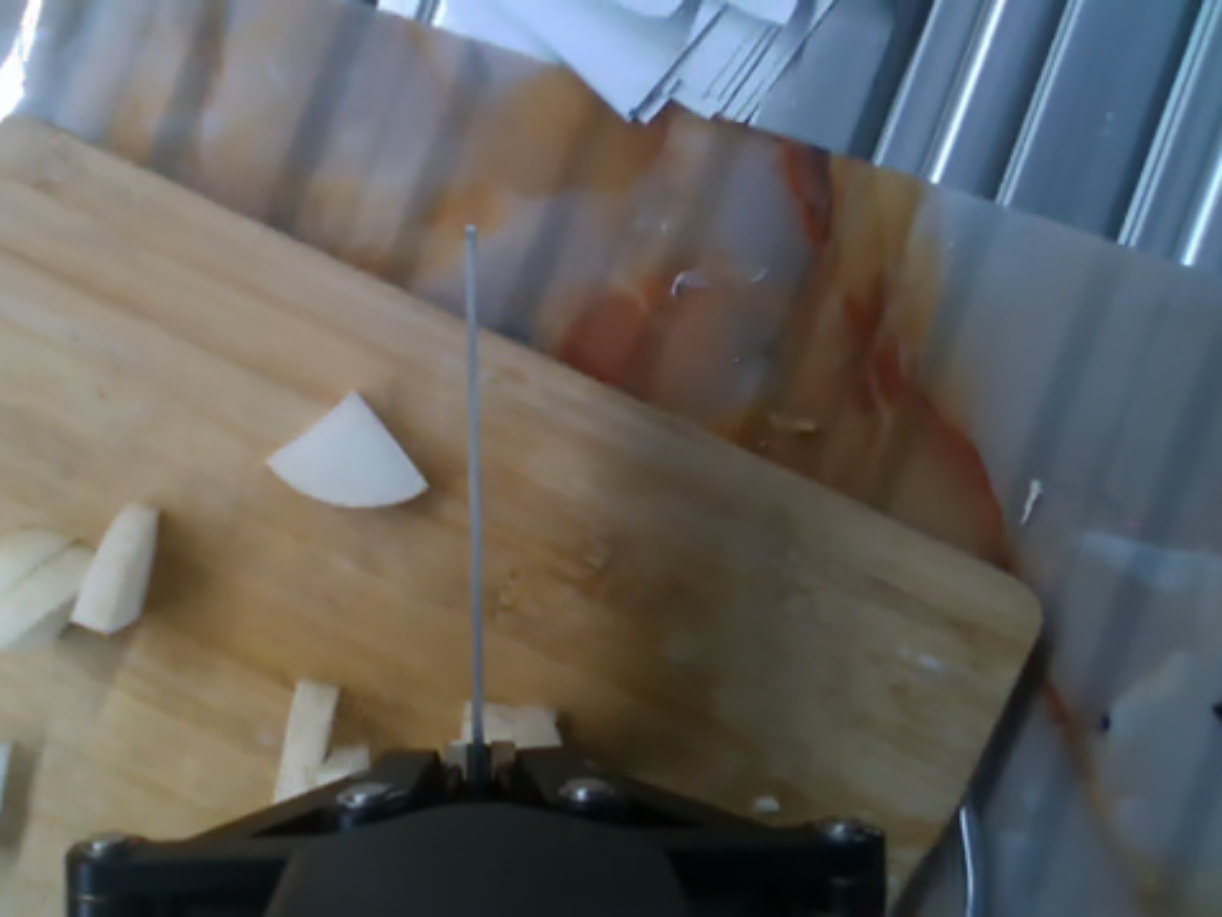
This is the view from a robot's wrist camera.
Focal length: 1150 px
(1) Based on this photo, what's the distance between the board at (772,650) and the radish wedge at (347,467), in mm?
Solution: That's roughly 131 mm.
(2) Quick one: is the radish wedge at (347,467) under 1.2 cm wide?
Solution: No
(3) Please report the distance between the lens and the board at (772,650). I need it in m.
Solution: I'd estimate 0.326 m.
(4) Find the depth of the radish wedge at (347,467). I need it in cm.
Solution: Roughly 32.4 cm.
